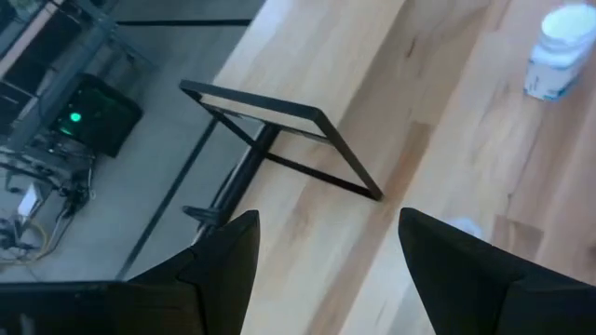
the bottle seen at (562, 50) observed depth:
27cm
the bottle seen at (562, 50) up/down offset (gripper frame):
up 6cm
side offset the bottle seen at (562, 50):
right 22cm
